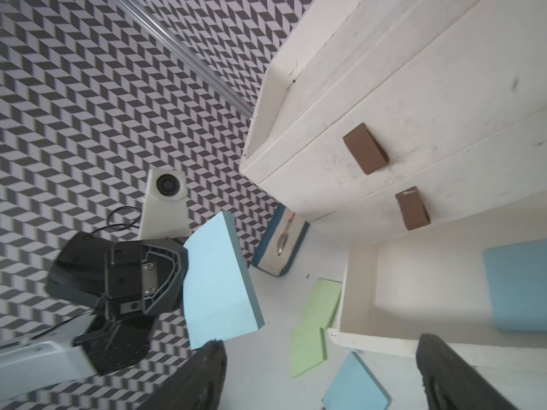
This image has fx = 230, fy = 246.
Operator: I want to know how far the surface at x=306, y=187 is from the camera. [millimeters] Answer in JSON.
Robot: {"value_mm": 241}
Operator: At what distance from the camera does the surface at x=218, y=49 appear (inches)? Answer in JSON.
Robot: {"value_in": 25.7}
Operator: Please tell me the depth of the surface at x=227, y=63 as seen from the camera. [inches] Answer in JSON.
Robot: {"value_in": 26.7}
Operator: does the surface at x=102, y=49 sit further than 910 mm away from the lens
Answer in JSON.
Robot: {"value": false}
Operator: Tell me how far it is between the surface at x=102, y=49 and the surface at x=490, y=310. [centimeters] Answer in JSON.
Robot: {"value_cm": 88.0}
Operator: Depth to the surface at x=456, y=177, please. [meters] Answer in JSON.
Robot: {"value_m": 0.176}
